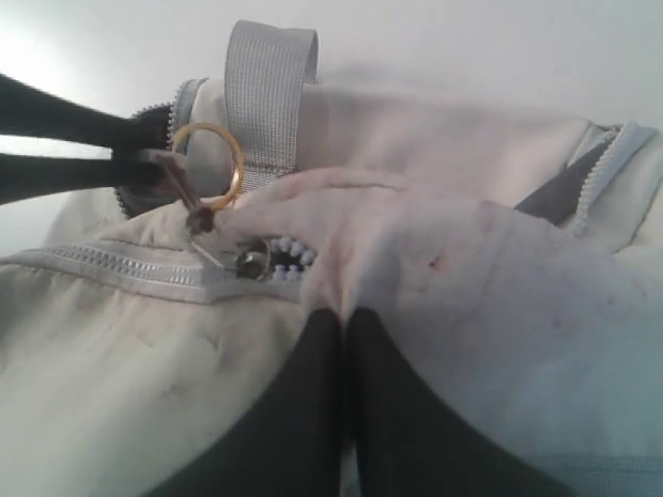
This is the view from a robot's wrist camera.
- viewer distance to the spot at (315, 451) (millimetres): 70
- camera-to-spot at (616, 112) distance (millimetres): 230
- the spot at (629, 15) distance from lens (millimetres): 236
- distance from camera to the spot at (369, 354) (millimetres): 96
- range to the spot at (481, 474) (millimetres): 61
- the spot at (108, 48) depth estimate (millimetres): 369
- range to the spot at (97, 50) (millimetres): 373
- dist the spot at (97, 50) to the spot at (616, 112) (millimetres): 335
